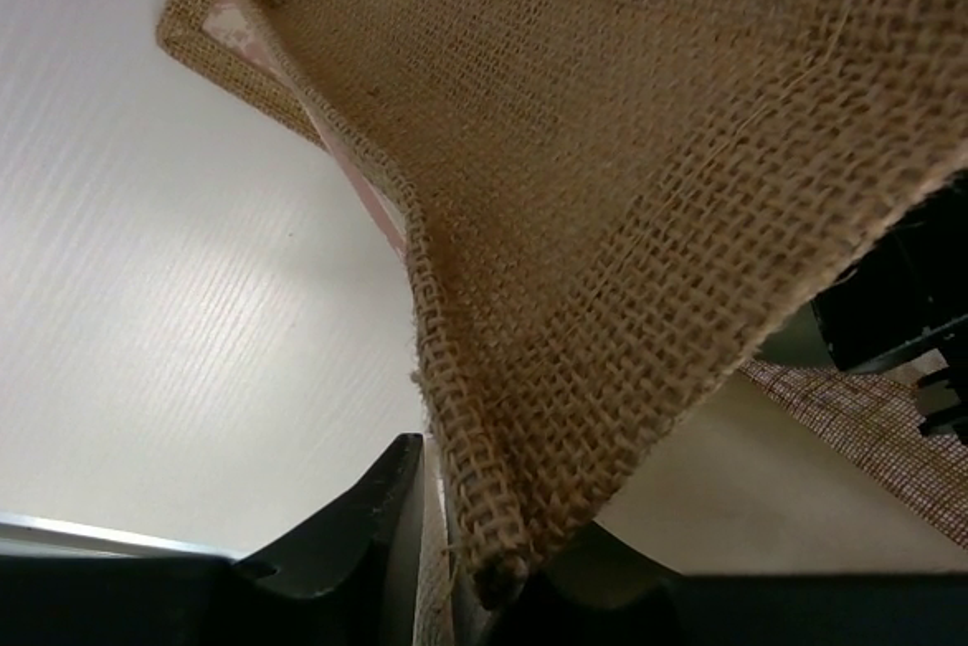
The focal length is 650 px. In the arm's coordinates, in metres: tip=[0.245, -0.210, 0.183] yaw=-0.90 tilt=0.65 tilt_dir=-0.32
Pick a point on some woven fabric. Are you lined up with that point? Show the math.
Woven fabric: at (631, 161)
Where the gripper would land, going straight down: (237, 238)
Offset right in the picture ~ 0.013 m
Offset up in the picture ~ 0.069 m
Picture right, in the arm's axes = (cos(yaw), sin(yaw)) = (cos(-0.90), sin(-0.90)) = (0.622, -0.783)
Picture up, in the arm's axes = (-sin(yaw), cos(yaw)) = (0.783, 0.622)
Move = offset right * picture right + offset up * picture up = 0.013 * (0.622, -0.783) + 0.069 * (0.783, 0.622) = (0.062, 0.033) m
New position = tip + move = (0.245, -0.210) + (0.062, 0.033) = (0.307, -0.177) m
Length of the move = sqrt(0.062**2 + 0.033**2) = 0.070 m
Lined up (within 0.02 m)? 0.070 >= 0.02, so no
